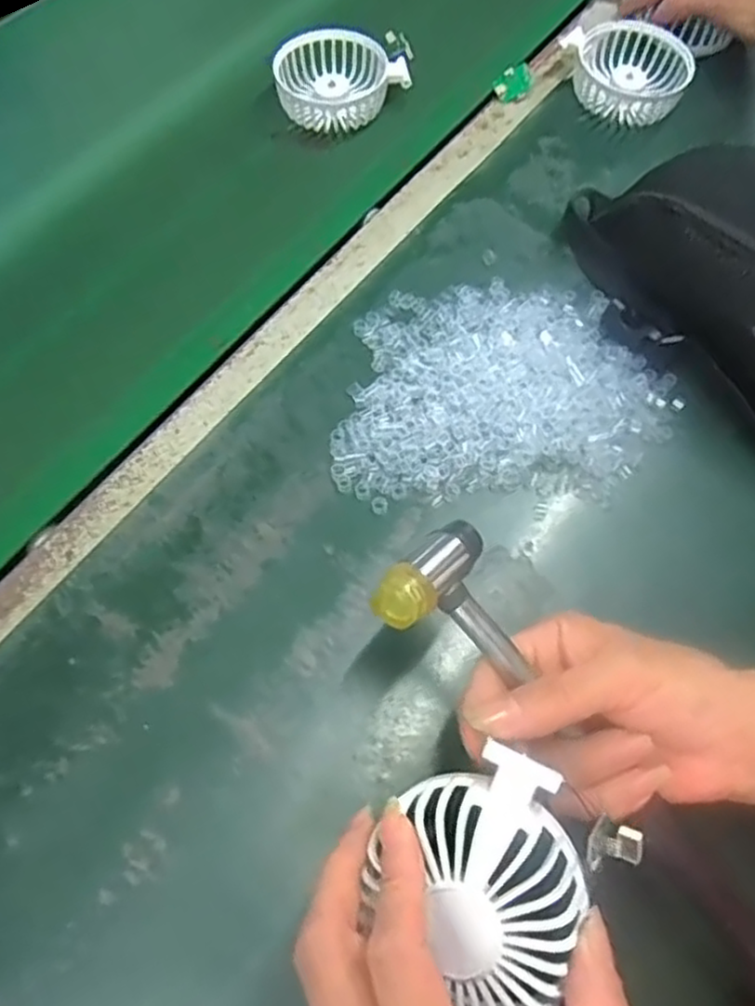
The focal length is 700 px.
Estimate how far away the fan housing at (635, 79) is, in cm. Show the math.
Edges: (572, 72), (695, 72)
True size ~ 9.9 cm
Size in pixels = 695 - 572 = 123 px
Depth = focal length * true size / size in pixels = 700 * 9.9 / 123 = 56.3 cm
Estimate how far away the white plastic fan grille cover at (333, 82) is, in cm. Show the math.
Edges: (274, 83), (413, 83)
True size ~ 11.0 cm
Size in pixels = 413 - 274 = 139 px
Depth = focal length * true size / size in pixels = 700 * 11.0 / 139 = 55.4 cm
